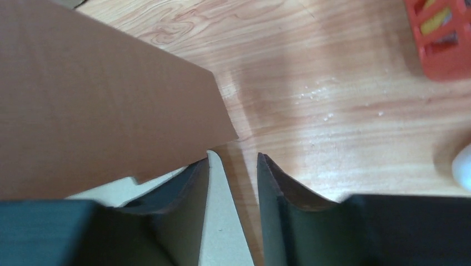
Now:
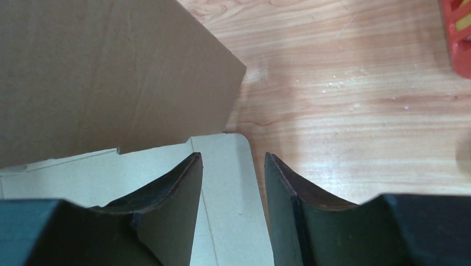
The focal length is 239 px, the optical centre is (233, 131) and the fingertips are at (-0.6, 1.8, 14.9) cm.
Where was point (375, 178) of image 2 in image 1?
[354, 187]
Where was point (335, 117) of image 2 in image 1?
[310, 128]
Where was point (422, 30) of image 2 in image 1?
[391, 33]
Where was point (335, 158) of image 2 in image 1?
[313, 170]
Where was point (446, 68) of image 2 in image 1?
[417, 71]
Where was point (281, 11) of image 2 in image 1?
[248, 23]
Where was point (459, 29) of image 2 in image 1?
[425, 33]
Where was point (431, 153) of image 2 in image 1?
[409, 159]
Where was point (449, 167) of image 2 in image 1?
[427, 172]
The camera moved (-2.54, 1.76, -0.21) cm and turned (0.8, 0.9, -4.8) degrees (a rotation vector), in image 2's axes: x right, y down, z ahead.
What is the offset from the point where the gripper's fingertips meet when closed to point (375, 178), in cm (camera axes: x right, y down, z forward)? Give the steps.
Match in image 1: (354, 187)
Lens distortion: small
Without the rotation = (354, 187) rotated by (-0.8, -0.9, 4.8) degrees = (345, 200)
Shift in x = 345 − 375 = -30 px
Pixels from centre = 345 − 233 = 112 px
Depth = (focal length × move right − pixels from centre × move ahead) ÷ shift = (239 × (-2.54) − 112 × (-0.21)) ÷ (-30) = (-607.06 − (-23.52)) ÷ (-30) = -583.54 ÷ (-30) = 19.5 cm
Right of the camera = (x − centre x) × depth ÷ focal length = (375 − 233) × 19.5 ÷ 239 = 11.6 cm
Down from the camera = (y − centre y) × depth ÷ focal length = (178 − 131) × 19.5 ÷ 239 = 3.8 cm
Offset = (right, down, depth) − fingertips = (11.6, 3.8, 19.5) − (-0.6, 1.8, 14.9) = (12.2, 2.0, 4.6) cm
Is that point where the fingertips would close? no
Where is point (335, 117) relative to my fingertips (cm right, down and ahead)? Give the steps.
Match in image 1: (310, 128)
Lens distortion: small
Without the rotation = (310, 128) rotated by (-0.8, -0.9, 4.8) degrees = (306, 138)
Shift in x = 306 − 335 = -29 px
Pixels from centre = 306 − 233 = 73 px
Depth = (focal length × move right − pixels from centre × move ahead) ÷ shift = (239 × (-2.54) − 73 × (-0.21)) ÷ (-29) = (-607.06 − (-15.33)) ÷ (-29) = -591.73 ÷ (-29) = 20.4 cm
Right of the camera = (x − centre x) × depth ÷ focal length = (335 − 233) × 20.4 ÷ 239 = 8.7 cm
Down from the camera = (y − centre y) × depth ÷ focal length = (117 − 131) × 20.4 ÷ 239 = -1.2 cm
Offset = (right, down, depth) − fingertips = (8.7, -1.2, 20.4) − (-0.6, 1.8, 14.9) = (9.3, -3.0, 5.5) cm
Is that point where the fingertips would close? no
